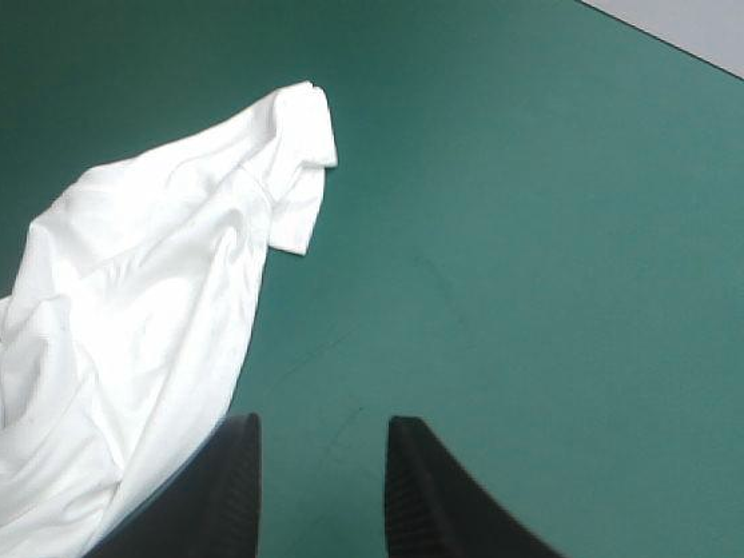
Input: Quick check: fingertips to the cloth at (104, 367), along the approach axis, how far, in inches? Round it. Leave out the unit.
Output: 9
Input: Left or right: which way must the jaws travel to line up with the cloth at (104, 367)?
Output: left
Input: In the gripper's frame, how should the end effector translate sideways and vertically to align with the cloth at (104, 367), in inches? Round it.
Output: left by 5; down by 4
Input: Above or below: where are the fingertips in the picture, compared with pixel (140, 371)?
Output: below
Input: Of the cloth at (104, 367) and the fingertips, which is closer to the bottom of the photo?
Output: the fingertips
